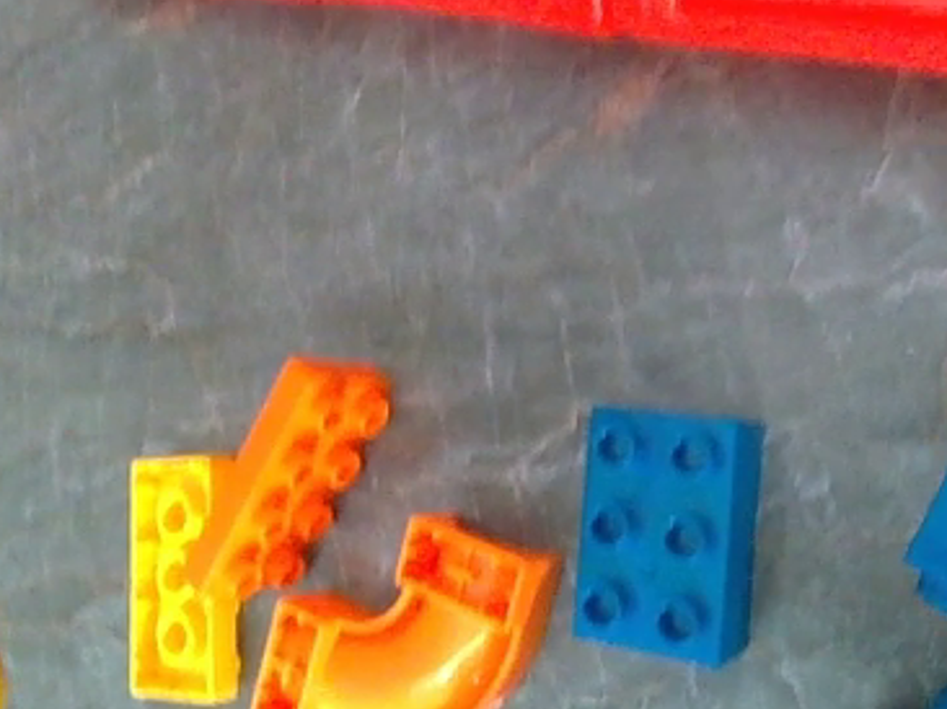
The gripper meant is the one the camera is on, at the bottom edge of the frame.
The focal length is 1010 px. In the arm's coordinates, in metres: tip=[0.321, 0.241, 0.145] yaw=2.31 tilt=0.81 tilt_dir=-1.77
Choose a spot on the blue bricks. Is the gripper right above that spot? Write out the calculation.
Blue bricks: pixel (671, 531)
Spot straight below the gripper: (850, 567)
Error right in the picture ≈ -0.029 m
Error up in the picture ≈ 0.007 m
Picture right, in the arm's axes = (cos(yaw), sin(yaw)) = (cos(2.31), sin(2.31)) = (-0.674, 0.739)
Picture up, in the arm's axes = (-sin(yaw), cos(yaw)) = (-0.739, -0.674)
Move = error right * picture right + error up * picture up = -0.029 * (-0.674, 0.739) + 0.007 * (-0.739, -0.674) = (0.014, -0.026) m
Goal = tip + move = (0.321, 0.241) + (0.014, -0.026) = (0.335, 0.215) m
Distance to move = sqrt(0.014^2 + (-0.026)^2) = 0.030 m
Lined up (within 0.02 m)? 0.030 >= 0.02, so no
